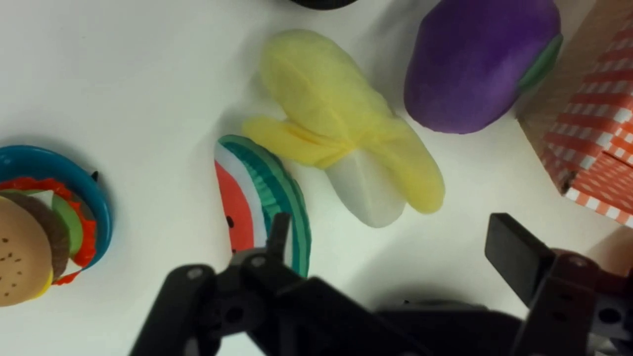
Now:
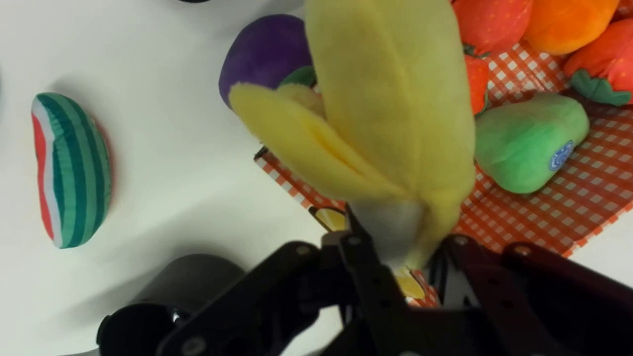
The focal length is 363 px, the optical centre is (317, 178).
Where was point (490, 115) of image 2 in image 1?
out of view
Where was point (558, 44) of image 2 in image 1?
out of view
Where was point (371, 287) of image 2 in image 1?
on the gripper
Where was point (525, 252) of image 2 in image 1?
on the gripper
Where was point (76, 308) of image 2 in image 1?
out of view
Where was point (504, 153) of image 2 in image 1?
out of view
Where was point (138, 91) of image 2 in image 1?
hidden
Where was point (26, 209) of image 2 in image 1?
hidden
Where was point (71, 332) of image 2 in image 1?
out of view
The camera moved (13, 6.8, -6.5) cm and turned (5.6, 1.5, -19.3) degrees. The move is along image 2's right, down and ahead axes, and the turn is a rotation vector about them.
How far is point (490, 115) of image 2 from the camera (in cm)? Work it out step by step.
Same point in image 1: out of view, so can't triangulate
Estimated depth ≈ 26.2 cm
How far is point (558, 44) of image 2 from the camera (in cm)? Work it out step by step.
Same point in image 1: out of view, so can't triangulate
Estimated depth ≈ 24.8 cm
